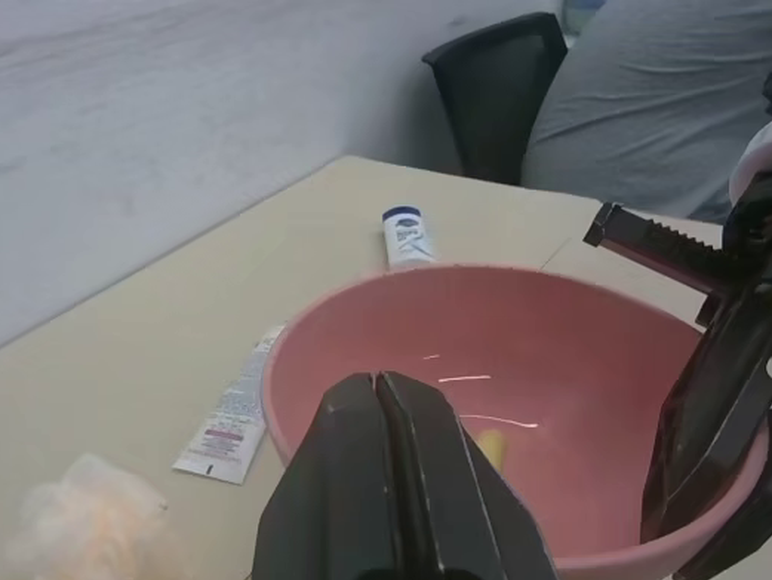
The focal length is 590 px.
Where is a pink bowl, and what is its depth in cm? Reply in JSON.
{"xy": [557, 362], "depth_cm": 21.8}
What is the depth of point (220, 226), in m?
0.786
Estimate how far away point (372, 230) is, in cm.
72.8
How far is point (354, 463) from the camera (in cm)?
6.8
